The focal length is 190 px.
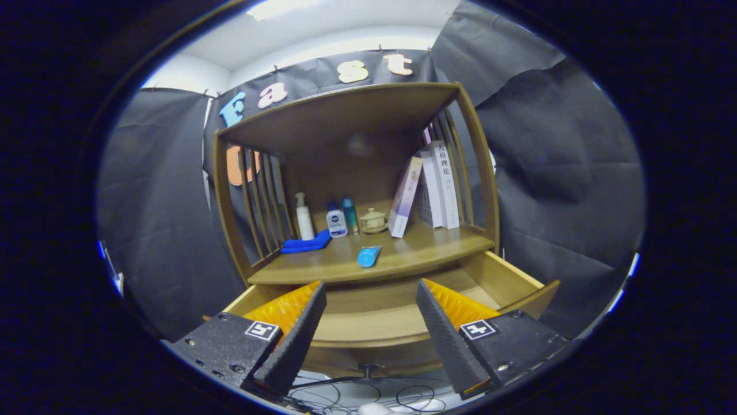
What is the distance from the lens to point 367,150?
64.4 cm

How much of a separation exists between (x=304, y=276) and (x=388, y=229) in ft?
1.039

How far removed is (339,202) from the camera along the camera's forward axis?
66.1 cm

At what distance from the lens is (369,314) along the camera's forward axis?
315 mm

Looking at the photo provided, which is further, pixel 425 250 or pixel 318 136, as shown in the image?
pixel 318 136

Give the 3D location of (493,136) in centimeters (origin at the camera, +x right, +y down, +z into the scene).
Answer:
(65.6, -46.3, 78.1)

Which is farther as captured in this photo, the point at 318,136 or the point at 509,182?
the point at 509,182

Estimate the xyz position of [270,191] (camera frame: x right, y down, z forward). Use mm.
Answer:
(-337, -71, 539)

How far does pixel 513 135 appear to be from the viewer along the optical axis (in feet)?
2.074

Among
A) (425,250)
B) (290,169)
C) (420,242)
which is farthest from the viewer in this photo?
(290,169)

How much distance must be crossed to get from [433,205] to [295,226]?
1.642 feet

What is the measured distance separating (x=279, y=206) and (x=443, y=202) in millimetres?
540

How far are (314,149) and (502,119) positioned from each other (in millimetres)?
927

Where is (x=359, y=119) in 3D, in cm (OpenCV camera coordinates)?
(-3.9, -28.8, 45.5)

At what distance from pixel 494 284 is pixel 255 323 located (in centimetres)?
36.8

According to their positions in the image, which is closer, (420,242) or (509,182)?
(420,242)

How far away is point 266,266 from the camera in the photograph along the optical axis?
403mm

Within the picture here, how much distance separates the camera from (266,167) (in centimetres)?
53.5

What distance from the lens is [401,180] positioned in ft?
1.895

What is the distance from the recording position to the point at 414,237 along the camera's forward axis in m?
0.471

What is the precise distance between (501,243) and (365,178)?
893 millimetres

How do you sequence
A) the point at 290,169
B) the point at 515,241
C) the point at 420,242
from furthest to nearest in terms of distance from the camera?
the point at 515,241, the point at 290,169, the point at 420,242

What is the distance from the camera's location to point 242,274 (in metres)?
0.311
